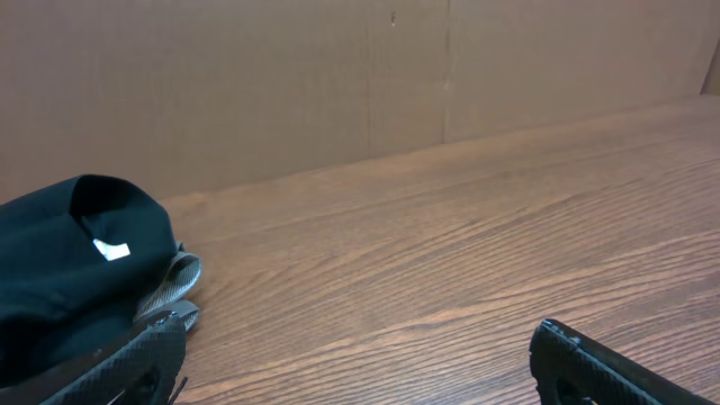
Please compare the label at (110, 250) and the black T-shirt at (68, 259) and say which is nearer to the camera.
the black T-shirt
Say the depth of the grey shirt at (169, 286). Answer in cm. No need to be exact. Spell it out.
twenty-eight centimetres
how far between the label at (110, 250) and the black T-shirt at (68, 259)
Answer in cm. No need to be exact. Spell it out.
four centimetres
